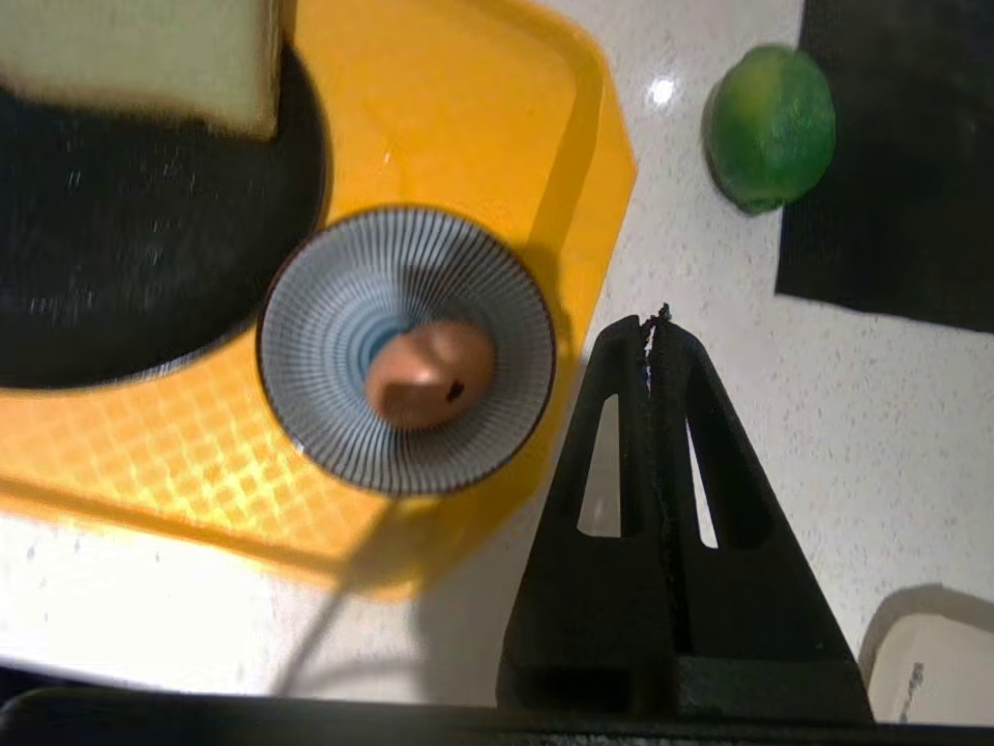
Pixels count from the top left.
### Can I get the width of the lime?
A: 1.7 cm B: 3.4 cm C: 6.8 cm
C

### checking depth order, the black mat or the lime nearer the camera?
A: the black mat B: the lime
B

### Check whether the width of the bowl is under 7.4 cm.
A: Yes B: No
B

